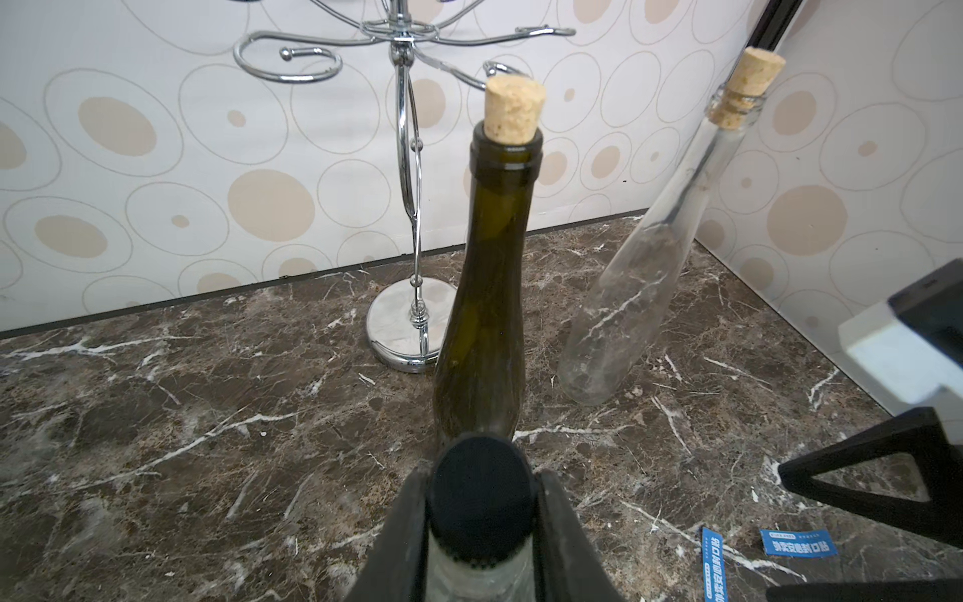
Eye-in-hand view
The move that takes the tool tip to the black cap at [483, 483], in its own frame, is 0.1 centimetres to the right, 1.4 centimetres up and 0.8 centimetres back.
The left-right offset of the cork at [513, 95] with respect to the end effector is 1.2 centimetres to the right.
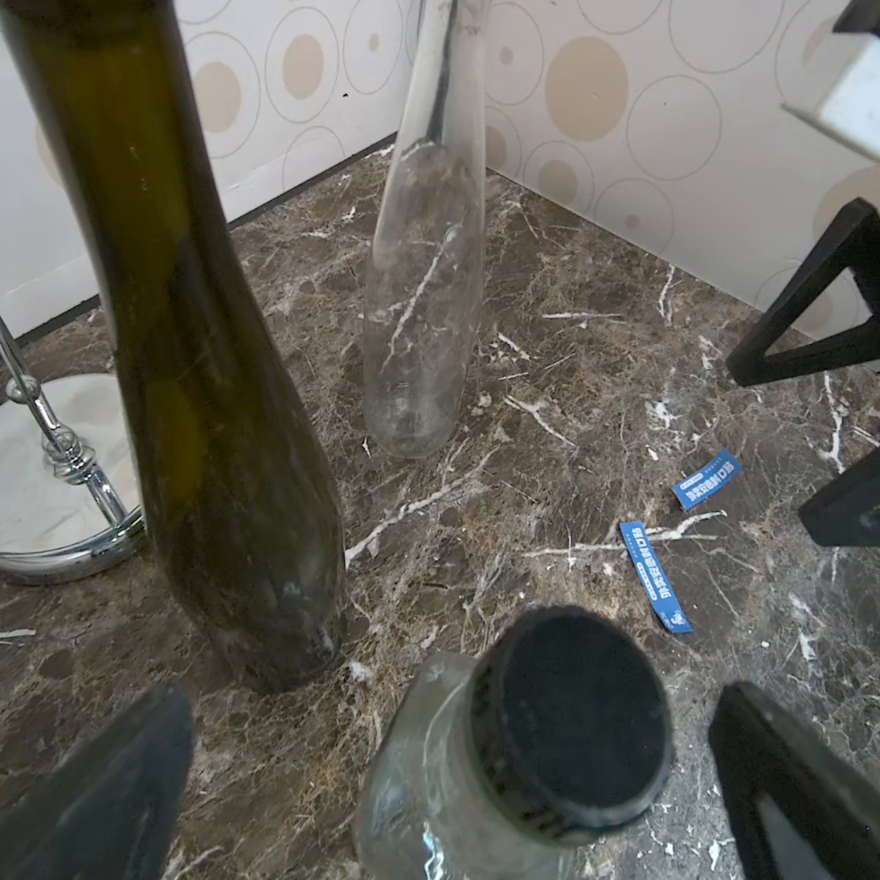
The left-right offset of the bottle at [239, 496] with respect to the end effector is 6.6 centimetres to the left.
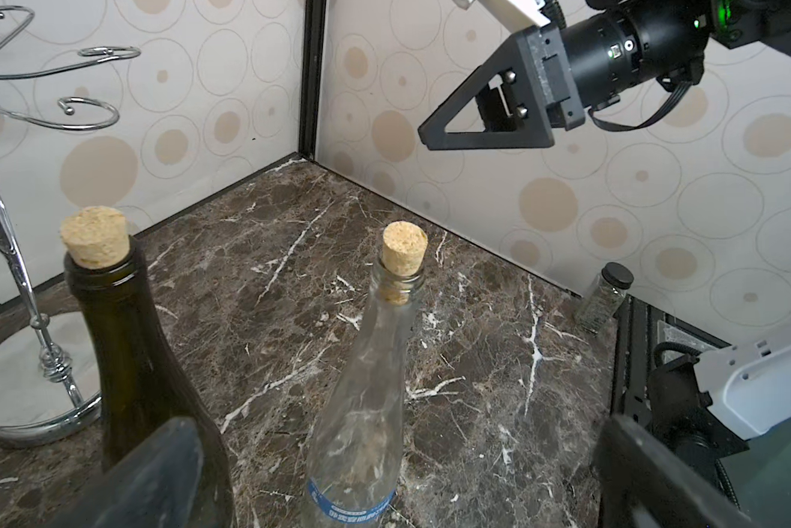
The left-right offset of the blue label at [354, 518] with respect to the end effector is 3.0 centimetres to the left.
